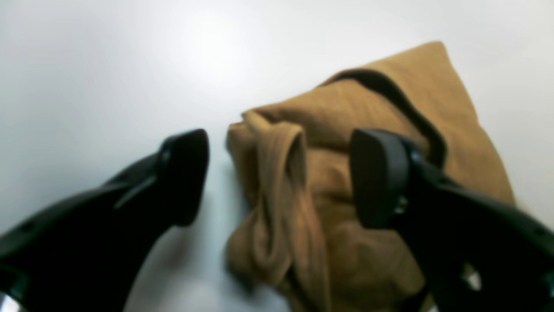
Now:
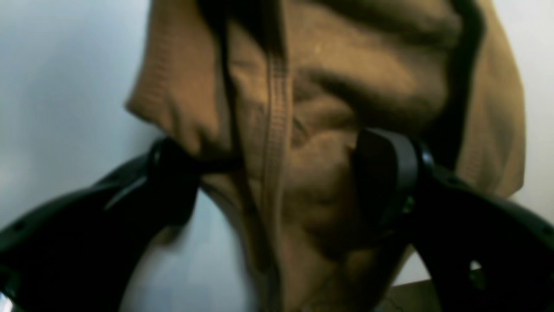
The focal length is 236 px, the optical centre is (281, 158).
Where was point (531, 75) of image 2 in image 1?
[534, 103]
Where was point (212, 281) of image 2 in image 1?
out of view
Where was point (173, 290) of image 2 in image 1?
out of view
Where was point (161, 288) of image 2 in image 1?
out of view
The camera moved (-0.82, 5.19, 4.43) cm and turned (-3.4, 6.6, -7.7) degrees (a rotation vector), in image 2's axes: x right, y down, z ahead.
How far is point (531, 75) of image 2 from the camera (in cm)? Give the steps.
Same point in image 1: (534, 103)
Lens distortion: too large to triangulate
Depth: about 27.0 cm
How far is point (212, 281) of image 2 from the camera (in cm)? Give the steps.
Same point in image 1: out of view, so can't triangulate
Depth: about 13.2 cm
